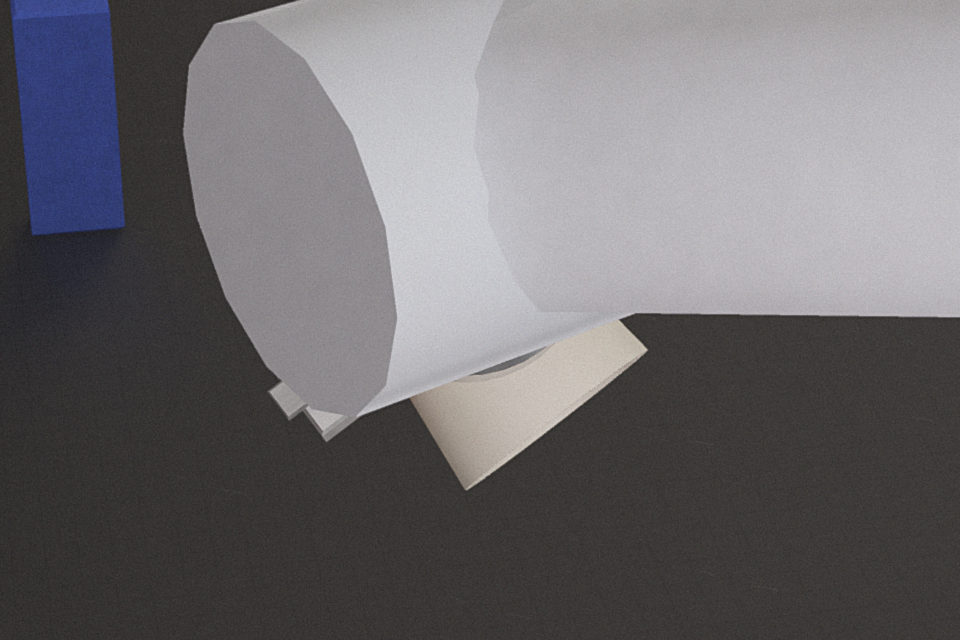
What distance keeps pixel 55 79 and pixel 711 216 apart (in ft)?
7.495

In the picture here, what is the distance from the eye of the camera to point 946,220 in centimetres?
42.7

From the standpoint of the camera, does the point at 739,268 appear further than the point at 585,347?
No

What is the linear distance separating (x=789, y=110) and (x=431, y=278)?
0.082 m

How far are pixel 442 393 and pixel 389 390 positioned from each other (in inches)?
10.12

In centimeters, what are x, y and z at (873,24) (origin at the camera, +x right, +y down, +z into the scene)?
(6.4, -4.8, 44.0)

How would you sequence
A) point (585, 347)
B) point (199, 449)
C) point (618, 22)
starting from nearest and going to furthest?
point (618, 22)
point (585, 347)
point (199, 449)

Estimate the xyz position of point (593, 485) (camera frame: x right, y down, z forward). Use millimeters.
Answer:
(103, 150, 2432)

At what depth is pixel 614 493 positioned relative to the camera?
2422 mm

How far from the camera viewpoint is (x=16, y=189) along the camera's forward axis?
2862mm

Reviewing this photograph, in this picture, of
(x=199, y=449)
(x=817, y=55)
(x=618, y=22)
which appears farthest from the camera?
(x=199, y=449)

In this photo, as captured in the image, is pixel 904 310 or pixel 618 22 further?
pixel 618 22

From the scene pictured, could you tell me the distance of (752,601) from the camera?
2.296 metres

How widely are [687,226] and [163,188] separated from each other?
7.984 ft

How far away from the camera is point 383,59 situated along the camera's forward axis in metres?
0.497

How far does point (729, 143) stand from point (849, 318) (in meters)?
2.240

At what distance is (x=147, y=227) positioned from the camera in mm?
2799

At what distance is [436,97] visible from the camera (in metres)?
0.495

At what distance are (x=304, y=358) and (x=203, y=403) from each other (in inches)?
79.36

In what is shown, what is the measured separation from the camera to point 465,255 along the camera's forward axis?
0.497 meters

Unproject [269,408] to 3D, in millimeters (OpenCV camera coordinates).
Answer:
(-198, 83, 2528)

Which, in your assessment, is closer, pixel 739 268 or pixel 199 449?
pixel 739 268

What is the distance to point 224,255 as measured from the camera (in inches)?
21.60
